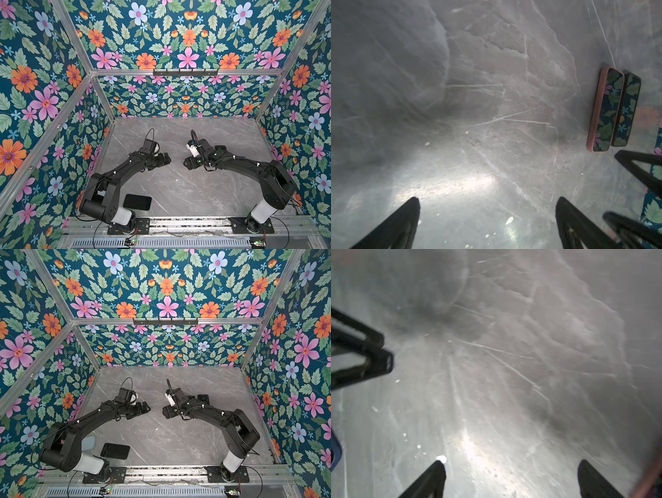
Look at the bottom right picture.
1. My fingers vs the blue-rimmed slab @ (333, 449): how far apart, left to right in centimeters? Format: JSON Count right as positive.
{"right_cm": -25}
2. Estimate depth: the blue-rimmed slab @ (333, 449). I need it in centimeters. Format: JSON
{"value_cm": 23}
